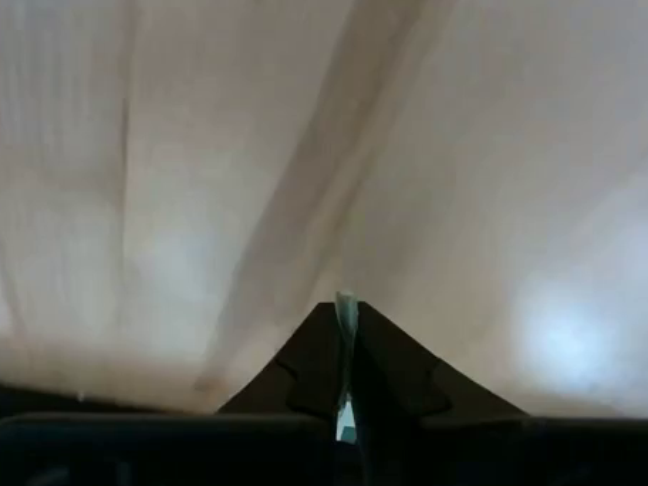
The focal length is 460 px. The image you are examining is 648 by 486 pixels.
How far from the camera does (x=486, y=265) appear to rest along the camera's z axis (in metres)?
0.111

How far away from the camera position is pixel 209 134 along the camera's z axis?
88 mm

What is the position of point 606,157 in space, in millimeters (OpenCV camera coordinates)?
(55, -17, 92)

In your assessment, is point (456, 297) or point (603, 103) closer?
point (603, 103)

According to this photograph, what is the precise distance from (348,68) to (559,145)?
4.3 centimetres

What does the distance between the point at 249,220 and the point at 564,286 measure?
7.9 cm

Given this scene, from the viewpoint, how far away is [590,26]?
76 millimetres

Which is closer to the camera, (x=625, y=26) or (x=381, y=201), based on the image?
(x=625, y=26)

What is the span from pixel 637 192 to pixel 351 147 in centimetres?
6.0

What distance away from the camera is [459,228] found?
10.3 centimetres

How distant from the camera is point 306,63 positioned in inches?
3.11

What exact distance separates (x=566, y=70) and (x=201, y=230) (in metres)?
0.078

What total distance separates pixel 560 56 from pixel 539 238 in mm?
41

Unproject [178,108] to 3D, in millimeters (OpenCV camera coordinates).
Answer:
(-27, -25, 84)

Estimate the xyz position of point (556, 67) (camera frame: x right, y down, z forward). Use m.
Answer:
(0.039, -0.030, 0.080)

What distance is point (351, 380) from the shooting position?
0.089 metres

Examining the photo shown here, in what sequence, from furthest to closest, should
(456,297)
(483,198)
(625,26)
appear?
(456,297) > (483,198) > (625,26)

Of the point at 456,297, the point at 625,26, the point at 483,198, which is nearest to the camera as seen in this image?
the point at 625,26

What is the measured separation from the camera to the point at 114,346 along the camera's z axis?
133 millimetres

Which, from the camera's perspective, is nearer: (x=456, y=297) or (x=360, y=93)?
(x=360, y=93)

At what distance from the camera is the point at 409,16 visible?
7.4 cm

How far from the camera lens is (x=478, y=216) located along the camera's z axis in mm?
101

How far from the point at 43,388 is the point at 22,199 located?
0.082 meters
